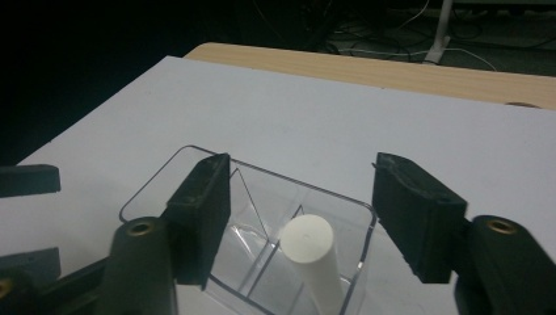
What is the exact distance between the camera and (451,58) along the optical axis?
4.520 feet

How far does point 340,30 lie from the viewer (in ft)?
5.797

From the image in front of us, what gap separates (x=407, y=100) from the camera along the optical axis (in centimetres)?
32.5

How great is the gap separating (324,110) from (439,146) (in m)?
0.129

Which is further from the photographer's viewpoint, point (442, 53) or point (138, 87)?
point (442, 53)

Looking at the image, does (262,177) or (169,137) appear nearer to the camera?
(262,177)

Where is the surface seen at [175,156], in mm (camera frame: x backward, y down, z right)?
(-183, 0, -66)

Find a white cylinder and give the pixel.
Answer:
(314, 256)

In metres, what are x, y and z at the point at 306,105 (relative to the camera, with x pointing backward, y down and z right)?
(-0.354, -0.064, 0.035)

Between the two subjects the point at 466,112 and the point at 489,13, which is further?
the point at 489,13

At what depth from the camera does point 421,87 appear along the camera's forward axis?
370mm

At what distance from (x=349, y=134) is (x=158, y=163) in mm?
223

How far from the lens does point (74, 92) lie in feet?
3.075

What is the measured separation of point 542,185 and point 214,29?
1.475 metres

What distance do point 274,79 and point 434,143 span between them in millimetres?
227

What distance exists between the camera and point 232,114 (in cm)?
37.1

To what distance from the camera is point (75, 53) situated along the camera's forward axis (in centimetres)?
91.9

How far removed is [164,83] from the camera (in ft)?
1.526
